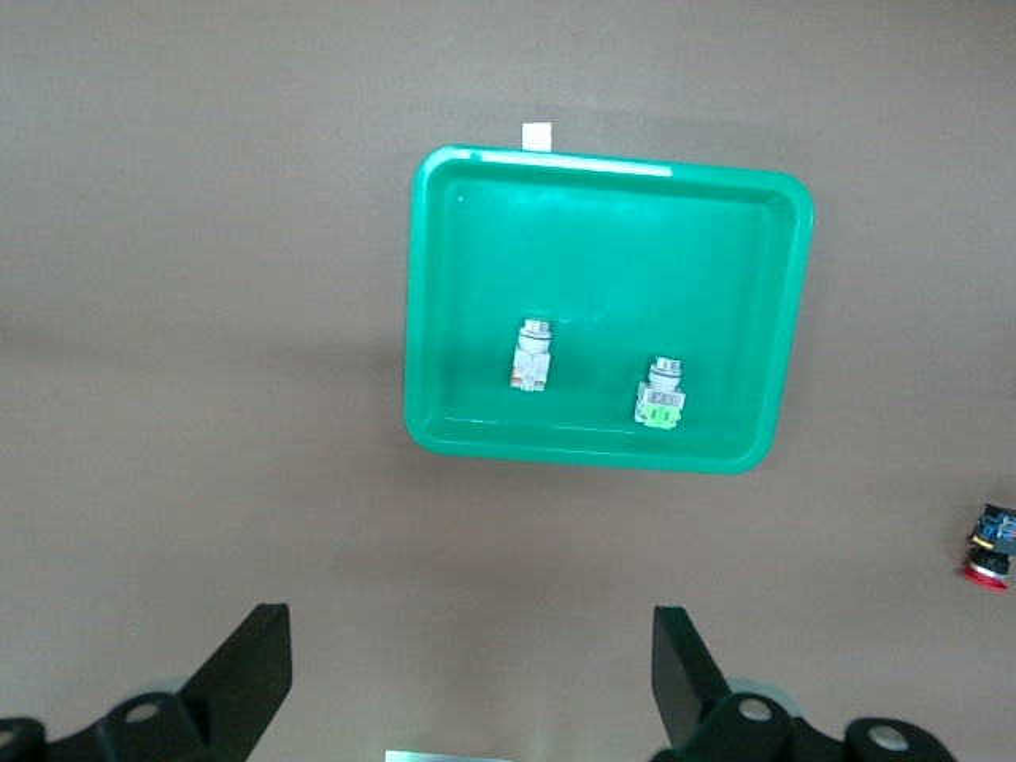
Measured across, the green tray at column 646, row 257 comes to 330 mm.
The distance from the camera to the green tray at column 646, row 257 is 541 mm.
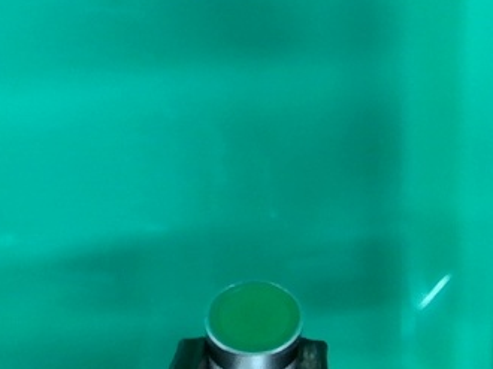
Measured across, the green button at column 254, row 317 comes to 25 mm.
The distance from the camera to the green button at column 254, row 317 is 158 mm.
